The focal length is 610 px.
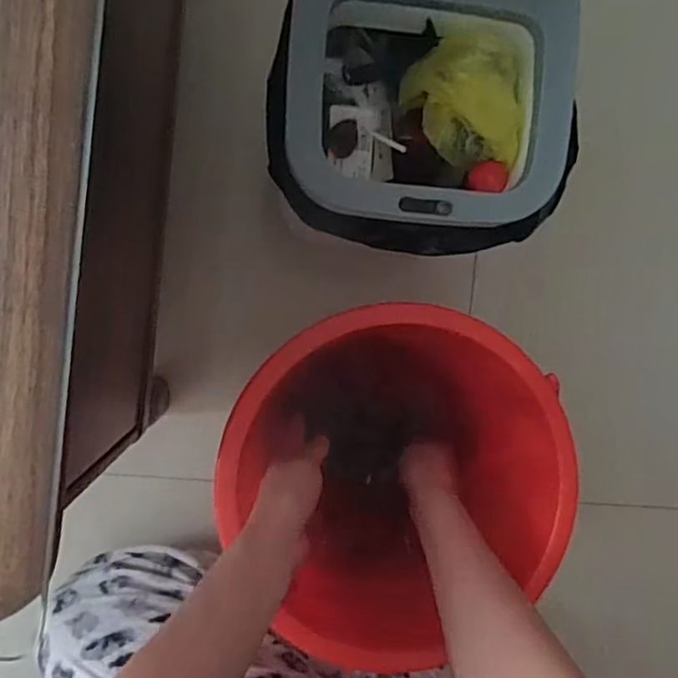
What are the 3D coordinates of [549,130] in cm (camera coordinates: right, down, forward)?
(16.1, -15.9, 46.5)

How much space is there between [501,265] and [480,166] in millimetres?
952

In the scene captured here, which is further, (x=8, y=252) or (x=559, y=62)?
(x=559, y=62)

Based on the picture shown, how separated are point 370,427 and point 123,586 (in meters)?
0.286

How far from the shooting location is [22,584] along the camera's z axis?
0.254m

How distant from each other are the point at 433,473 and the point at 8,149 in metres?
0.418

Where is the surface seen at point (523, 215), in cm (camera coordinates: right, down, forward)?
(14.4, -9.6, 47.4)

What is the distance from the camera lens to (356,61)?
523 millimetres

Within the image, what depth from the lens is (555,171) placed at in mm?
467

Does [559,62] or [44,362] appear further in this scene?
[559,62]

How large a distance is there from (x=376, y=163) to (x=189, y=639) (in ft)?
1.283

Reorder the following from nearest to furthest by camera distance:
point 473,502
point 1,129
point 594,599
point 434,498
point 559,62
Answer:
point 1,129 → point 559,62 → point 434,498 → point 473,502 → point 594,599

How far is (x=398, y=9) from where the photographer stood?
1.554 ft

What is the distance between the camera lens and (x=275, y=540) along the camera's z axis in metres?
0.429

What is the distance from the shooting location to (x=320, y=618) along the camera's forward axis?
22.94 inches

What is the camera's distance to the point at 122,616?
1.854ft

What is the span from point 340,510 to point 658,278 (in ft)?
2.706

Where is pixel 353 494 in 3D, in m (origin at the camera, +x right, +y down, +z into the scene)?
(0.015, 0.159, 0.621)

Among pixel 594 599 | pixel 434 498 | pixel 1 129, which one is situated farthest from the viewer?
pixel 594 599

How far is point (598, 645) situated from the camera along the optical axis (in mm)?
1200

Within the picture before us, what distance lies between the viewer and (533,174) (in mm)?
470

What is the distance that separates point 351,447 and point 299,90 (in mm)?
344

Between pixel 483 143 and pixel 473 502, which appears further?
pixel 473 502
